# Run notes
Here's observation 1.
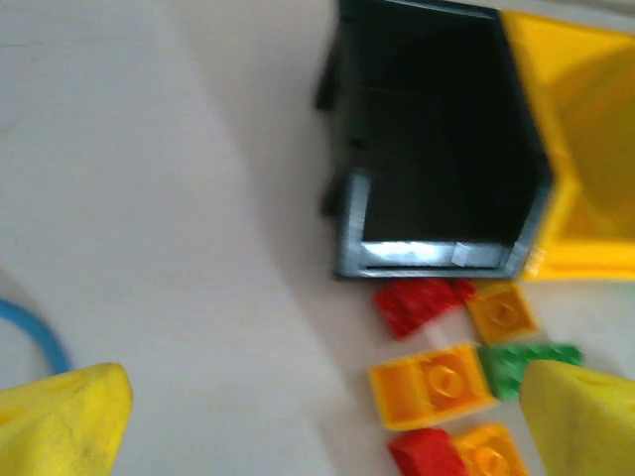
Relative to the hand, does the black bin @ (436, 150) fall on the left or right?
right

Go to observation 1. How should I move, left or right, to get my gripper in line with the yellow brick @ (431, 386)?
right

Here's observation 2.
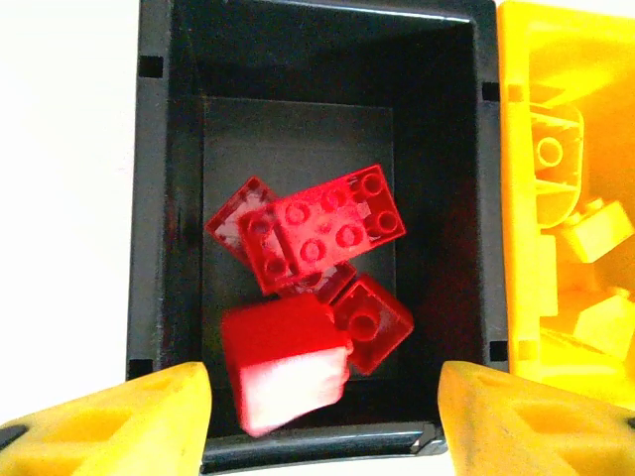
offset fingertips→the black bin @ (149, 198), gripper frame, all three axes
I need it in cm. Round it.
left by 5 cm / up by 3 cm / forward by 4 cm

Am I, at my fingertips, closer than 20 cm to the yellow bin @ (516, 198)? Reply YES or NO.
YES

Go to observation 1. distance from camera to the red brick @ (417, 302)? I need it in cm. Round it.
about 23 cm

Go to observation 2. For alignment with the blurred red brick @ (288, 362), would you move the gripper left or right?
left

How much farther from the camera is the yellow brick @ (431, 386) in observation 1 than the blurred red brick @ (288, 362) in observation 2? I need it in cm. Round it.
6 cm

